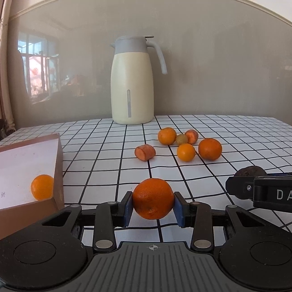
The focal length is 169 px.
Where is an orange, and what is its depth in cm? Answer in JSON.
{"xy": [153, 198], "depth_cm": 12.9}
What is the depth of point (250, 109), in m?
0.629
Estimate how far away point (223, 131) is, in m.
0.430
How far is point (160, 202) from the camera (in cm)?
12.9
